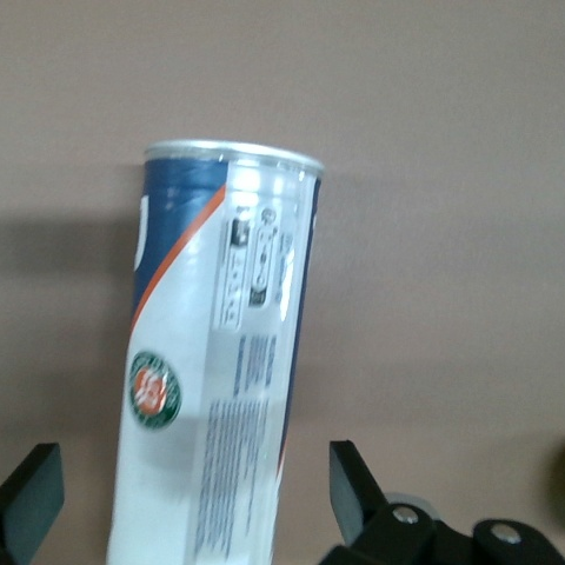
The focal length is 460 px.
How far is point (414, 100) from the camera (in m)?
0.23
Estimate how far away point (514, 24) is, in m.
0.23
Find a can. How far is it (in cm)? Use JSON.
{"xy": [227, 208], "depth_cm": 16.0}
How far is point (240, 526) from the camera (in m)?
0.18
